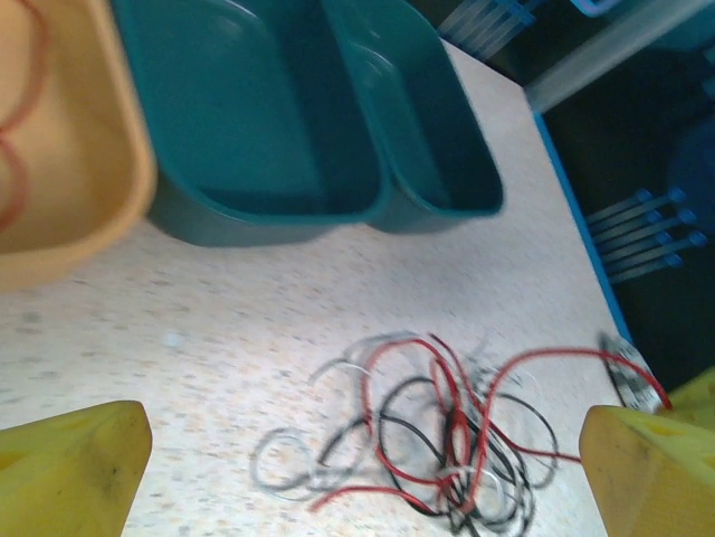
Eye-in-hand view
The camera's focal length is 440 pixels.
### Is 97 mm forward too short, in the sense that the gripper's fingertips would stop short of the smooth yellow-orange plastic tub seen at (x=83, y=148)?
yes

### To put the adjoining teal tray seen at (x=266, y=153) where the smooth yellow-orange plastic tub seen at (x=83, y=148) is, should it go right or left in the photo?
left

